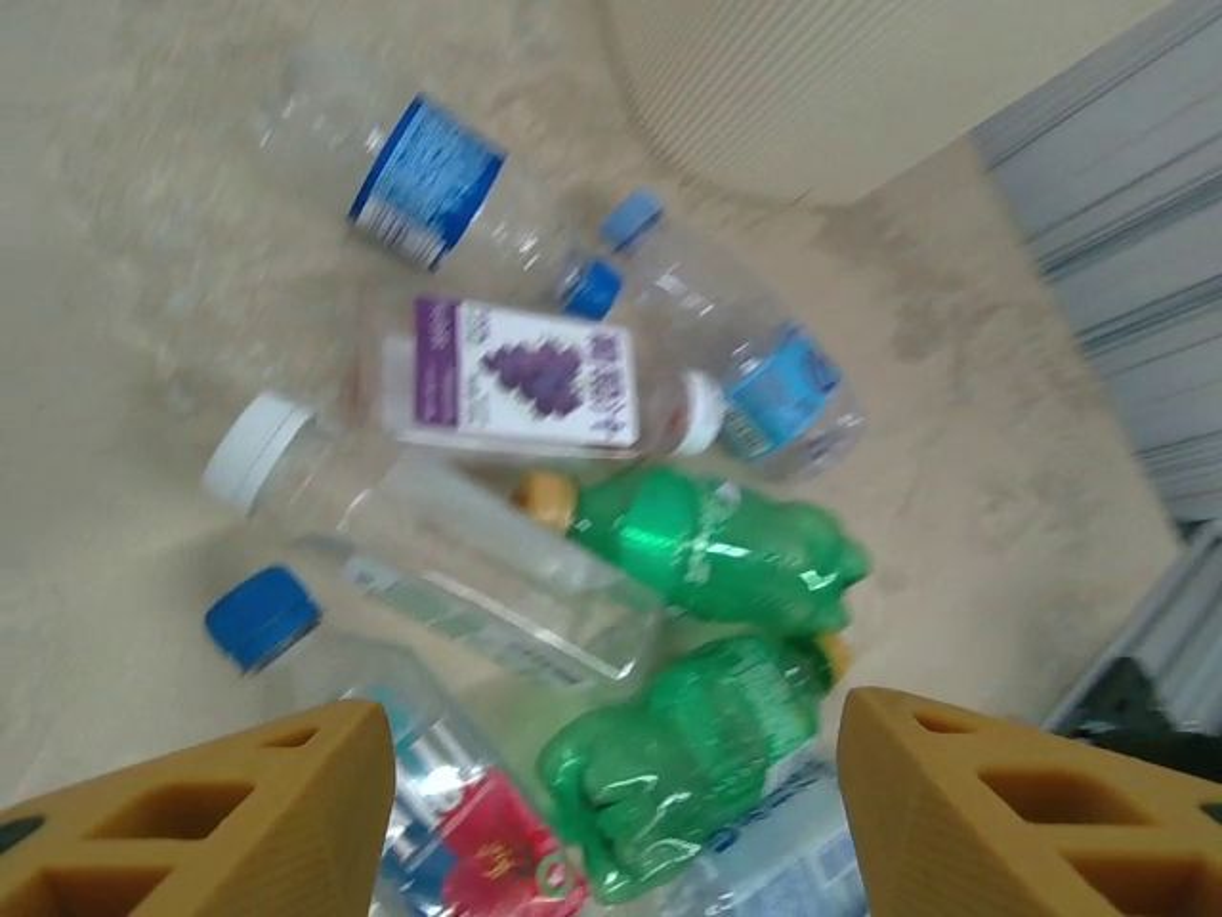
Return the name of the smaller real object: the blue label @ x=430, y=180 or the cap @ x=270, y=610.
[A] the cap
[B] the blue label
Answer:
[A] the cap
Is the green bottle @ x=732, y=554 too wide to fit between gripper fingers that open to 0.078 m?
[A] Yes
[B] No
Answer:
[B] No
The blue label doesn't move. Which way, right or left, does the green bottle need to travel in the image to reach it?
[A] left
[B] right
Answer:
[A] left
